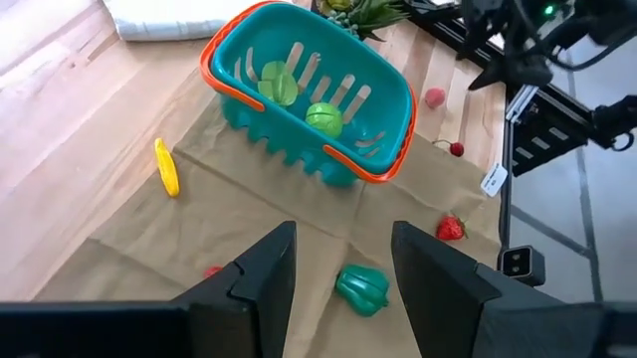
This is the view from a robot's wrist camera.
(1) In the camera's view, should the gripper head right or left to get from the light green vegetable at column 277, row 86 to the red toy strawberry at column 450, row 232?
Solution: Right
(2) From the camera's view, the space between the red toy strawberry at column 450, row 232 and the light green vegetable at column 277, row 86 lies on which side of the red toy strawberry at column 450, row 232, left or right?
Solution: Left
